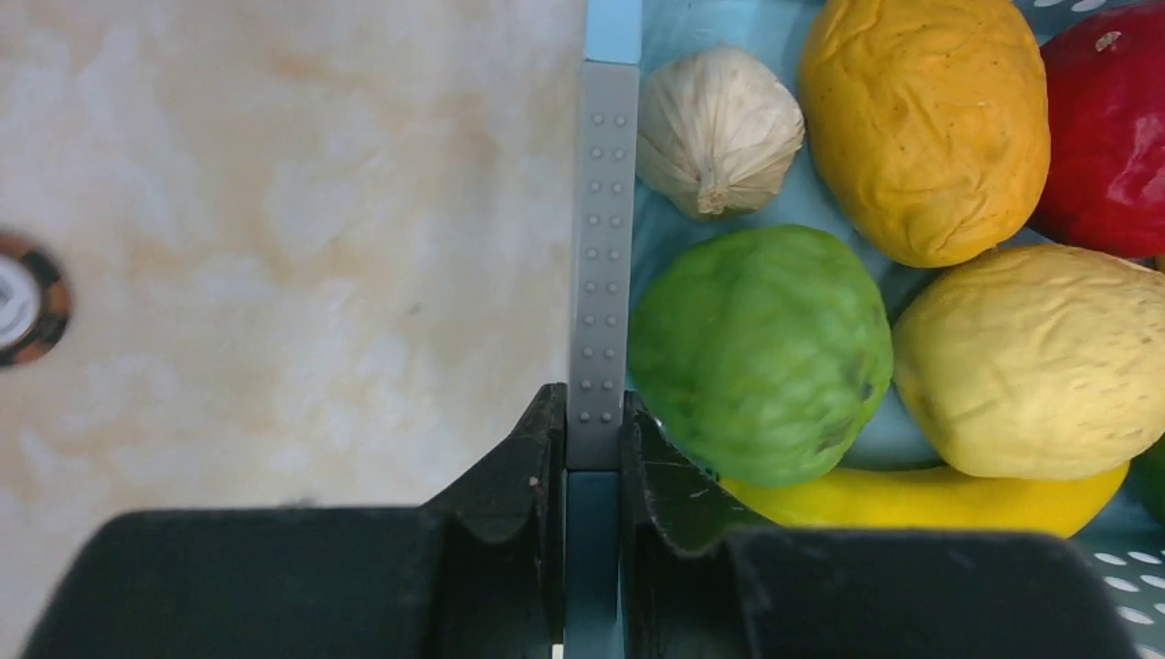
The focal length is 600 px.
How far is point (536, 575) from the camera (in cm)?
6.6
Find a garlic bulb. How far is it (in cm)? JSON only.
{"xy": [721, 122], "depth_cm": 15.0}
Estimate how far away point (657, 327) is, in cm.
15.1
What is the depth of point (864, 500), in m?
0.176
